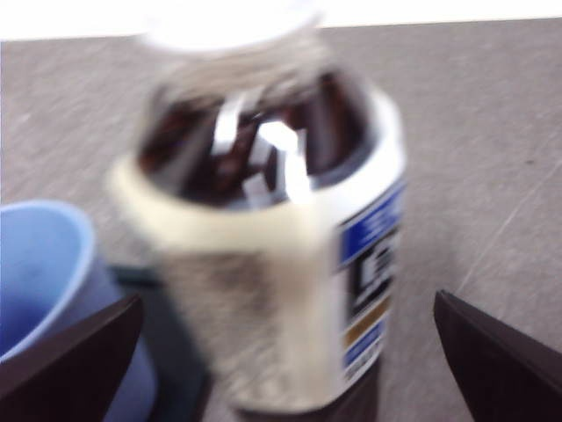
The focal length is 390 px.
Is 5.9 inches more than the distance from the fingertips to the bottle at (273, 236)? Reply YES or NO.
YES
